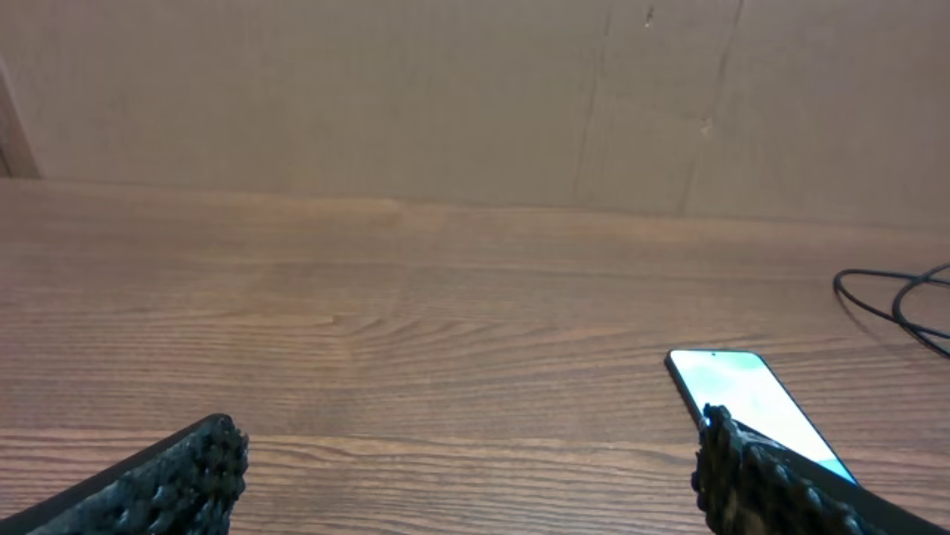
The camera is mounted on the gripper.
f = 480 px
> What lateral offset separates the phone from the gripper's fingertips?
For the fingers to line up with the phone, the hand should shift 183 mm to the right.
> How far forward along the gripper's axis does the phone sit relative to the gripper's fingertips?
Depth-wise, along the approach, the phone lies in front of the fingers by 212 mm.
